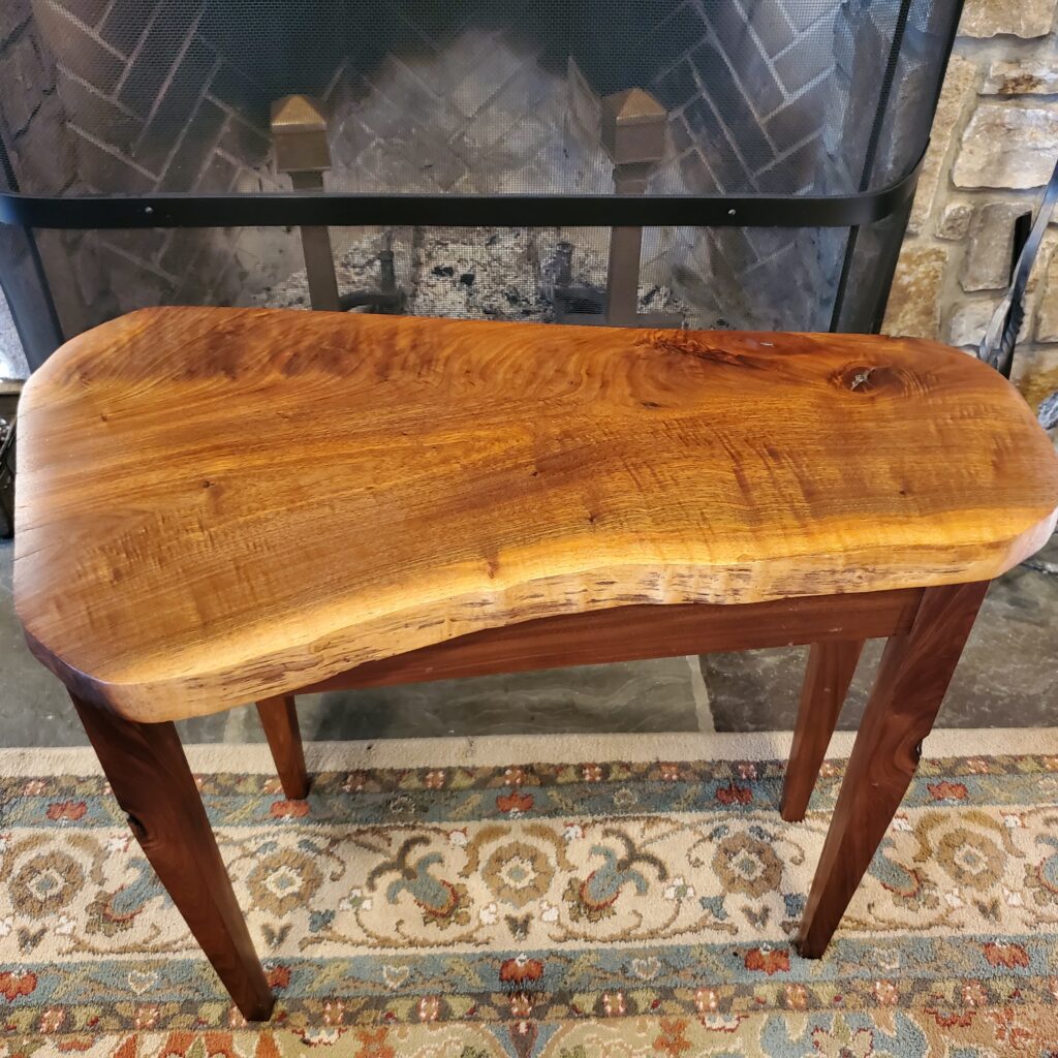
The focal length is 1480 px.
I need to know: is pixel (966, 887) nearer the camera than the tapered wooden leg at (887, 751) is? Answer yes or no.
no

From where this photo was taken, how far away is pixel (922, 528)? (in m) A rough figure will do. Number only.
1.3

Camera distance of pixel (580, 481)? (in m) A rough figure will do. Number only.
1.4

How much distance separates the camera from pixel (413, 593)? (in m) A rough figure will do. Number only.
1.3

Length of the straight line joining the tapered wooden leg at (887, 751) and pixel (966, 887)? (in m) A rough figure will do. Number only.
0.4

